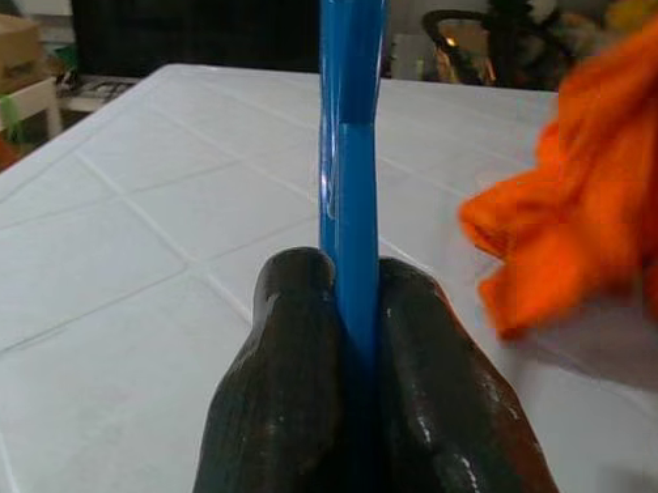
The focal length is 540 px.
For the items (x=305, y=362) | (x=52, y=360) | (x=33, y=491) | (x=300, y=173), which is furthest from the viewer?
(x=300, y=173)

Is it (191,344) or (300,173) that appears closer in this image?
(191,344)

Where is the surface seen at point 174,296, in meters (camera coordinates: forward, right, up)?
(0.264, -0.077, -0.025)

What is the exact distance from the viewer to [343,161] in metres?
0.09

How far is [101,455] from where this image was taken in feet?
0.59

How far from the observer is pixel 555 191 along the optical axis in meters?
0.27

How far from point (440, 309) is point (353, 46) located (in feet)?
0.14

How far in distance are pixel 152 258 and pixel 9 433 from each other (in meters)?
0.12

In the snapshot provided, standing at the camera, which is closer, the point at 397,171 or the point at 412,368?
the point at 412,368

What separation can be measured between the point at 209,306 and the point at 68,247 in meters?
0.10

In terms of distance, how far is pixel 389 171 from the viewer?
17.45 inches

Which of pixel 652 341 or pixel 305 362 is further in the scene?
pixel 652 341

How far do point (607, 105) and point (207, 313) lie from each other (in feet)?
0.68

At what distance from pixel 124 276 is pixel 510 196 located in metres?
0.22

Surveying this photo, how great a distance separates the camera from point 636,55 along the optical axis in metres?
0.24

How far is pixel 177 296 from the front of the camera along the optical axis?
265 mm

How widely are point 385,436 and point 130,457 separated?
0.15 m

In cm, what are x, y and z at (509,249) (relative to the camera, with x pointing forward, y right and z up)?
(28.6, 9.6, -0.1)

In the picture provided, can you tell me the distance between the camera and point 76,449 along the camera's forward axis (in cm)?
18.2

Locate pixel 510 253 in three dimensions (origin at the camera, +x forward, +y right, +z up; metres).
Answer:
(0.283, 0.096, -0.003)

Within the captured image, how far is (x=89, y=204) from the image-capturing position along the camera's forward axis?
1.125 ft

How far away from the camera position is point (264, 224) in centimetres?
34.3

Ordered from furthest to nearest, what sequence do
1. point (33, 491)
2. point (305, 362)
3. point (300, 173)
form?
point (300, 173) > point (33, 491) > point (305, 362)
